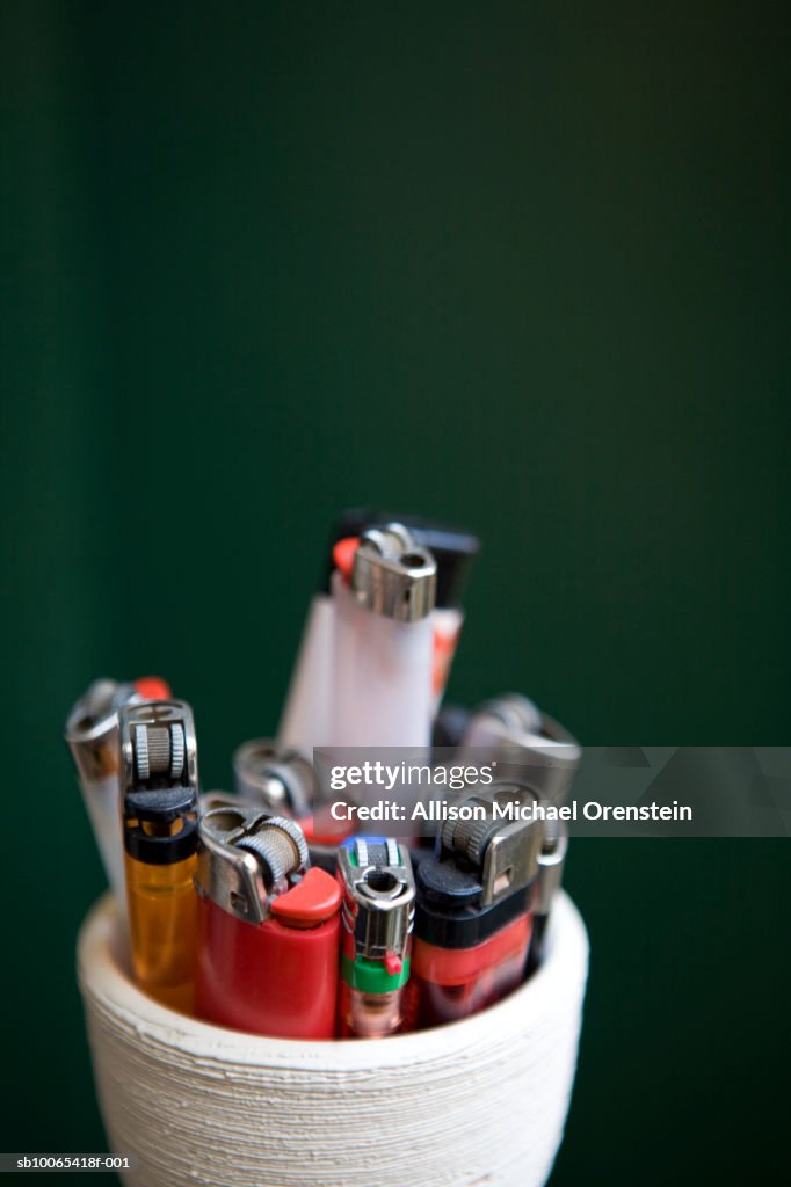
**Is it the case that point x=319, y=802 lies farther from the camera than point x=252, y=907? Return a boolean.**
true

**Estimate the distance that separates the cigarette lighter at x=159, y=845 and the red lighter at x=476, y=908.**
about 5.6 cm

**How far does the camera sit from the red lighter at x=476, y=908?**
about 27.7 cm

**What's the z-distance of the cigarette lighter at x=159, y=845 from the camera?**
about 27.9 cm

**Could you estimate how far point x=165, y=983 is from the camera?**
about 29.8 cm

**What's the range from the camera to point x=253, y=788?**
about 31.7 cm

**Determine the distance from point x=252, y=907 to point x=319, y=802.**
about 5.3 cm

